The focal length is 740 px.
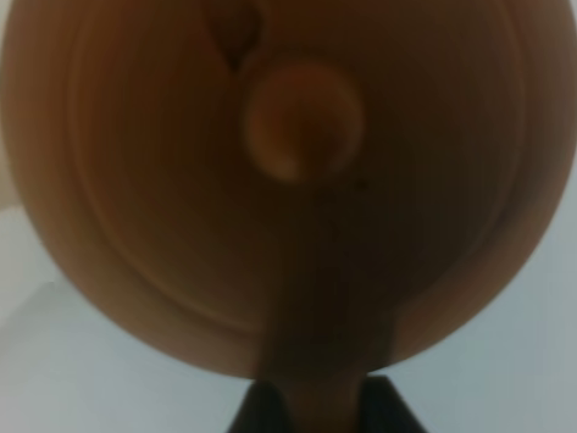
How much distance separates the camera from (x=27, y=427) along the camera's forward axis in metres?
0.492

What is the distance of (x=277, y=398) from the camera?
10.7 centimetres

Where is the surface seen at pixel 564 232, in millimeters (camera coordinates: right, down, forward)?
(156, 9, 421)

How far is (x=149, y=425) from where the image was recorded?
0.467 meters

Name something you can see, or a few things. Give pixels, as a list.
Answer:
- teapot (289,175)

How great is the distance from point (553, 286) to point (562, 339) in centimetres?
3.5

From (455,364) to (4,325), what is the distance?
303 millimetres

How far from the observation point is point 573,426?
0.462m

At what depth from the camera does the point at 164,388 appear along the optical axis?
18.16 inches

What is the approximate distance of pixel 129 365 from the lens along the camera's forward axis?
47.0 cm

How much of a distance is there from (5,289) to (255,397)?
1.356 ft

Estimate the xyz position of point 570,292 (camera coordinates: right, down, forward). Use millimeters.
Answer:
(165, 44, 436)

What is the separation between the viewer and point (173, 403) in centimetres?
46.1

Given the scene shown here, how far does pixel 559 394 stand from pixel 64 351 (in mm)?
315

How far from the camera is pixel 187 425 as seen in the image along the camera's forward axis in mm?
460
